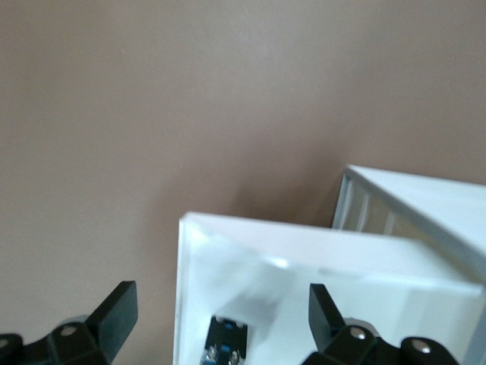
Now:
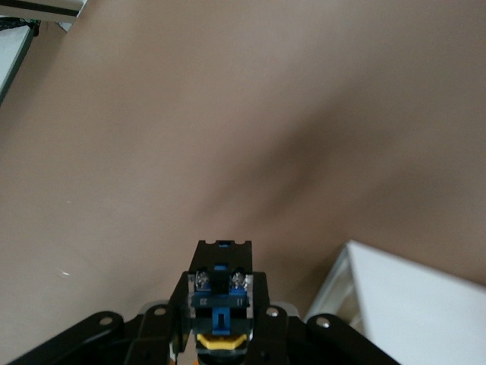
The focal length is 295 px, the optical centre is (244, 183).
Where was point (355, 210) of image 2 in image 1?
[343, 122]
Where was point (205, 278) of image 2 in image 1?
moved
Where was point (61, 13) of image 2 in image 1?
out of view
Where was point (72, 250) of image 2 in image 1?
out of view
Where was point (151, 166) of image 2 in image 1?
[79, 118]
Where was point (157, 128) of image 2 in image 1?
[79, 64]
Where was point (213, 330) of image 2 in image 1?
moved
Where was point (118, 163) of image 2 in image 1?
[35, 124]
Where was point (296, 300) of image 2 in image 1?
hidden
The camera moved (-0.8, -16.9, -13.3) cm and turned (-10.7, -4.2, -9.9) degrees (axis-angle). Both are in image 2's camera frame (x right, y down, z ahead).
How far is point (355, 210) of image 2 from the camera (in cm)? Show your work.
In image 1: (343, 122)
Lens distortion: small
Corrected for the turn = (343, 122) rotated by (10.7, 4.2, 9.9) degrees = (389, 81)
Disparity in y = 81 − 210 = -129 px
Pixels from centre = 81 − 183 = -102 px
Depth = (focal length × move down − pixels from centre × move ahead) / disparity = (295 × (-16.9) − (-102) × (-13.3)) / (-129) = (-4985.5 − 1356.6) / (-129) = -6342.1 / (-129) = 49.2 cm
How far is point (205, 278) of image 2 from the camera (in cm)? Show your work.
In image 1: it moved, so can't triangulate
Depth ≈ 13.6 cm
